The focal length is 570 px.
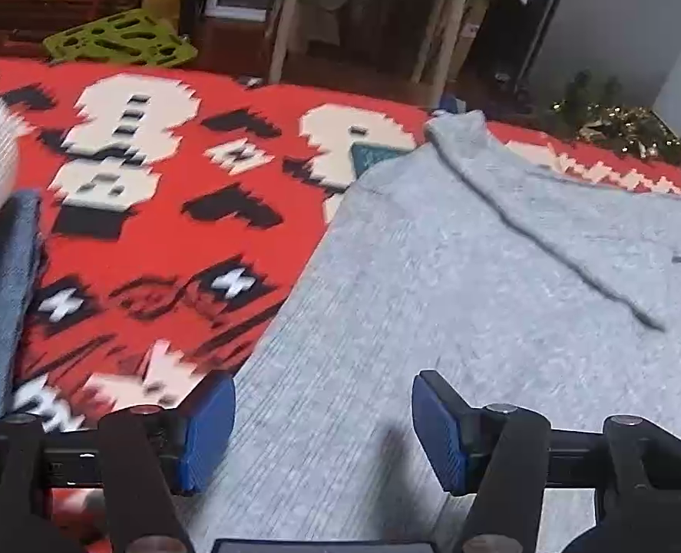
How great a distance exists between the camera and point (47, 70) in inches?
12.13

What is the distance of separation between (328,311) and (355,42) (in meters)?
1.455

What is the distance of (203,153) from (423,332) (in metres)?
0.145

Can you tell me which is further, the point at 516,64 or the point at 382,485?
the point at 516,64

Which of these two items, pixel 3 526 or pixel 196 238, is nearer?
pixel 3 526

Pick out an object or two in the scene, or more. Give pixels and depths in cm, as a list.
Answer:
- red patterned blanket (173, 254): 22.8 cm

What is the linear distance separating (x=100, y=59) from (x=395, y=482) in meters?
1.275

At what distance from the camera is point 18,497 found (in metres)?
0.068

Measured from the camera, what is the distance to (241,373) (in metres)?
0.191

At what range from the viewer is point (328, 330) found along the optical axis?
21.3cm

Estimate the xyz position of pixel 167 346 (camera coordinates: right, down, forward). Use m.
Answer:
(-0.061, 0.025, 0.196)

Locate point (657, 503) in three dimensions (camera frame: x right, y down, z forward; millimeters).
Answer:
(43, 31, 65)

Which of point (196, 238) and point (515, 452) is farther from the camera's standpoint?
point (196, 238)

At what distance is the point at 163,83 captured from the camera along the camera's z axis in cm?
32.4

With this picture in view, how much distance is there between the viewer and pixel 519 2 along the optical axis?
4.754ft

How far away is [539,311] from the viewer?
0.247 metres

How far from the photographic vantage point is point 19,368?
0.173 metres

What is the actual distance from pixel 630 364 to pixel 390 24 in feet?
4.626
